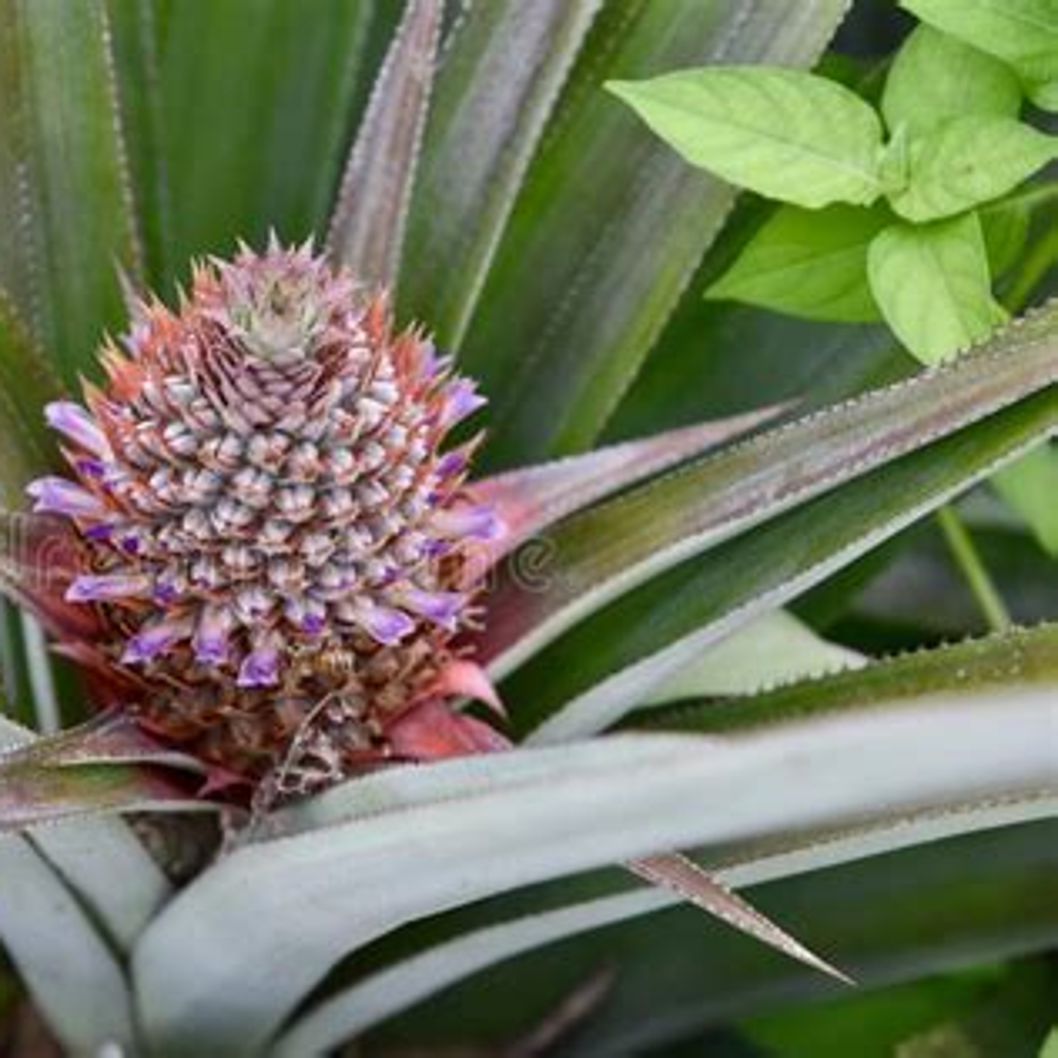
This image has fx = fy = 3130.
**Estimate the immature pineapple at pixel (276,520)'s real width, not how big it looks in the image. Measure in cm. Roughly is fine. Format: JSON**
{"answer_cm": 8}

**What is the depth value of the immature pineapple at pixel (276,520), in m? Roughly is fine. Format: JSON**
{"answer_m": 0.57}

